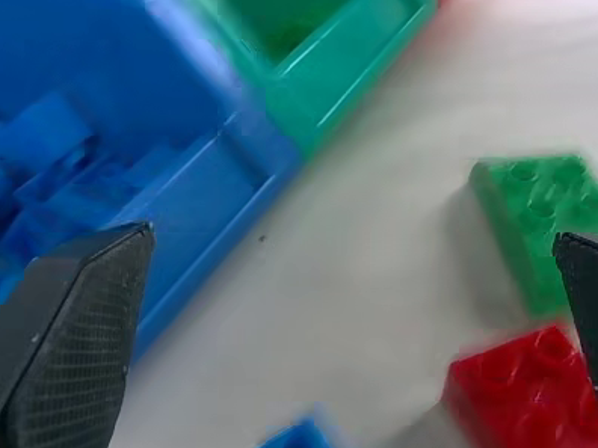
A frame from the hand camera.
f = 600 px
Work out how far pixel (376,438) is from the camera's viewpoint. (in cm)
14.8 cm.
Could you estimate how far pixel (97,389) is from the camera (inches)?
3.0 in.
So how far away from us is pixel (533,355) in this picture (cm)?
13.9 cm.
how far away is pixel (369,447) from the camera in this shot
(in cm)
14.7 cm.
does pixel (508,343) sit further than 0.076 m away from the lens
Yes.
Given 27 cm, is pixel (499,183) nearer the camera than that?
Yes.
